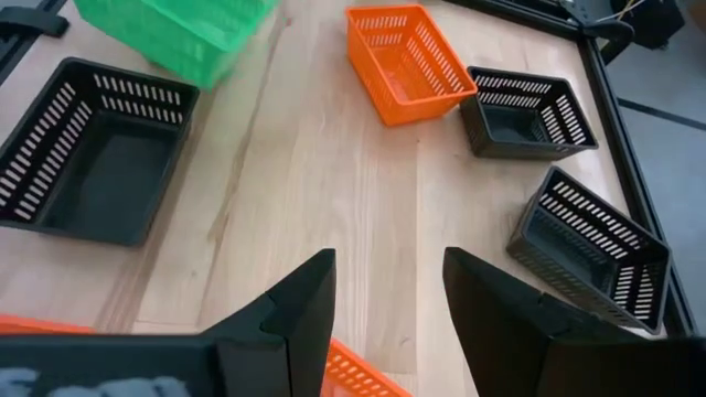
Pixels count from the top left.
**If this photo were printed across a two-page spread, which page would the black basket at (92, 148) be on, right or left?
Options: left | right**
left

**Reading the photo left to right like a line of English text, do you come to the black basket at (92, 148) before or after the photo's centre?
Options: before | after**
before

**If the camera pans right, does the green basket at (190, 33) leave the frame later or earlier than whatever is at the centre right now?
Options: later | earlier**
earlier

